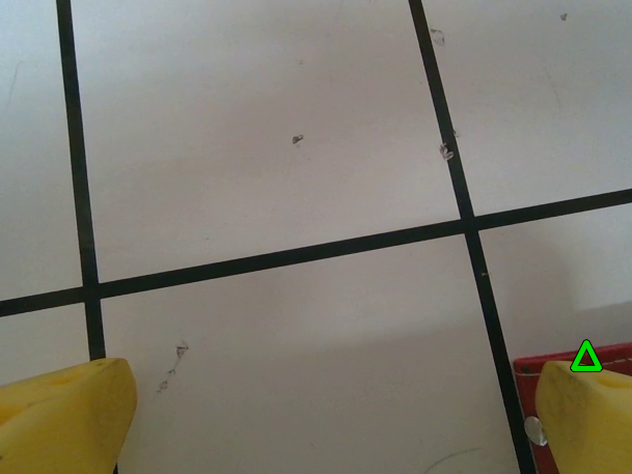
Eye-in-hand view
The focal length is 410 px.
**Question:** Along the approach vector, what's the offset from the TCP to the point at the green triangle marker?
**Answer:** The along-axis distance from the fingertips to the point at the green triangle marker works out to 7 mm.

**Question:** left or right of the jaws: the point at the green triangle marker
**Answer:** Relative to the gripper, the point at the green triangle marker is on the right.

